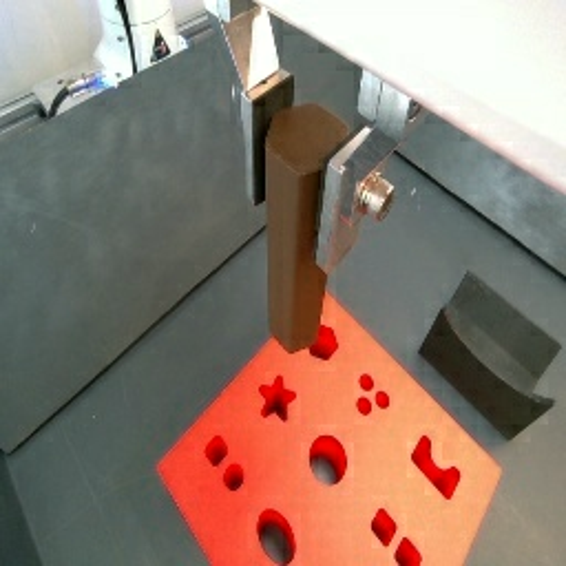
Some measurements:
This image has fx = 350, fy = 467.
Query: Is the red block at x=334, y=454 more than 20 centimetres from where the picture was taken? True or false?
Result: True
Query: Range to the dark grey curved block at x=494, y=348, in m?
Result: 0.431 metres
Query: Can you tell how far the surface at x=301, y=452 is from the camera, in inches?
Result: 12.7 inches
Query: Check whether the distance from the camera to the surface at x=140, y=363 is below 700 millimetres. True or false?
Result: True
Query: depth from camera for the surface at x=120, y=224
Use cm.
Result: 39.7 centimetres
